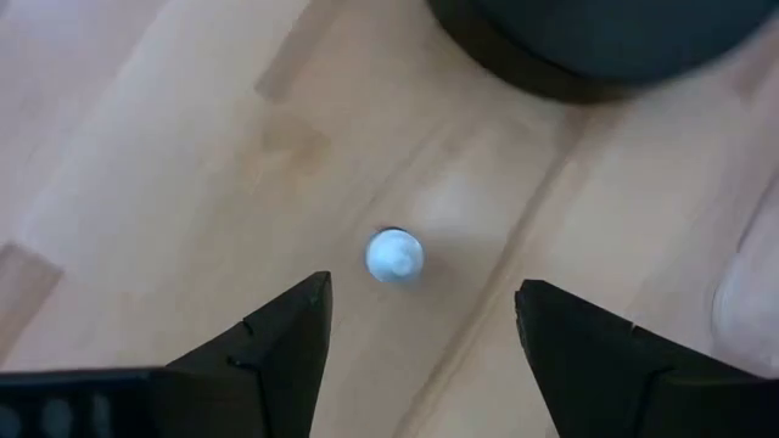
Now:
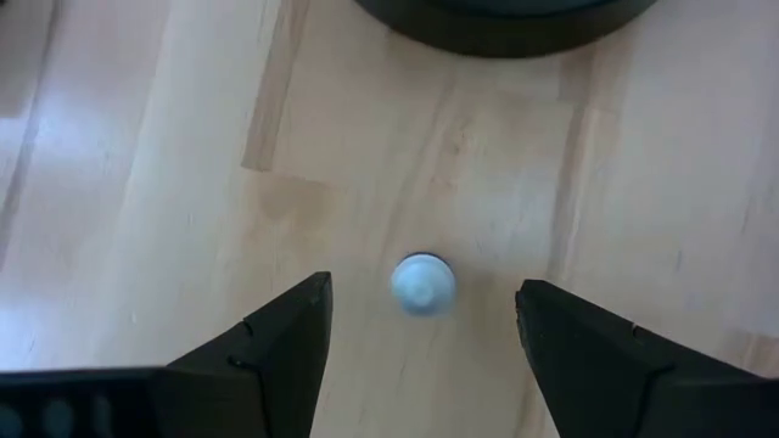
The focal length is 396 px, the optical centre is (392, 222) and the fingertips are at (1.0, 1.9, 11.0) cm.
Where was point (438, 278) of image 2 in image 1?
[415, 254]
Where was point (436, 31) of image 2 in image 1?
[478, 44]
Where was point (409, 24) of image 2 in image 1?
[455, 26]
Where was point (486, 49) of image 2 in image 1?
[511, 76]
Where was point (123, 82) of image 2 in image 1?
out of view
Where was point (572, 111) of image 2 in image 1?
[556, 153]
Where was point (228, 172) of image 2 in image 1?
[239, 90]
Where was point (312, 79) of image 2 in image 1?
[346, 40]
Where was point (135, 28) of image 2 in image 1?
out of view
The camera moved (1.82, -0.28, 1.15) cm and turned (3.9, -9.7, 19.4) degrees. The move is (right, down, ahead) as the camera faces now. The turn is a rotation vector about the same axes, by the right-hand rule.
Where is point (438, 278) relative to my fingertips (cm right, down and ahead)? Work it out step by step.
Same point in image 1: (415, 254)
Lens distortion: small
Without the rotation = (415, 254) rotated by (-3.9, 9.7, -19.4) degrees = (497, 261)
Disparity in x = 497 - 438 = 59 px
Pixels from centre = 497 - 392 = 105 px
Depth = (focal length · move right - pixels from centre · move ahead) / disparity = (396 · 1.82 - 105 · 1.15) / 59 = (720.72 - 120.75) / 59 = 599.97 / 59 = 10.2 cm
Right of the camera = (x - centre x) · depth / focal length = (438 - 392) · 10.2 / 396 = 1.2 cm
Down from the camera = (y - centre y) · depth / focal length = (278 - 222) · 10.2 / 396 = 1.4 cm
From the fingertips = (right, down, depth) - fingertips = (1.2, 1.4, 10.2) - (1.0, 1.9, 11.0) = (0.2, -0.5, -0.8) cm
Between the fingers? yes
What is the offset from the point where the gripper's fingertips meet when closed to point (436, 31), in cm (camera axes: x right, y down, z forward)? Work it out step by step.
Same point in image 1: (478, 44)
Lens distortion: small
Without the rotation = (478, 44) rotated by (-3.9, 9.7, -19.4) degrees = (485, 39)
Disparity in x = 485 - 436 = 49 px
Pixels from centre = 485 - 392 = 93 px
Depth = (focal length · move right - pixels from centre · move ahead) / disparity = (396 · 1.82 - 93 · 1.15) / 49 = (720.72 - 106.95) / 49 = 613.77 / 49 = 12.5 cm
Right of the camera = (x - centre x) · depth / focal length = (436 - 392) · 12.5 / 396 = 1.4 cm
Down from the camera = (y - centre y) · depth / focal length = (31 - 222) · 12.5 / 396 = -6.0 cm
From the fingertips = (right, down, depth) - fingertips = (1.4, -6.0, 12.5) - (1.0, 1.9, 11.0) = (0.4, -7.9, 1.5) cm
Between the fingers? no
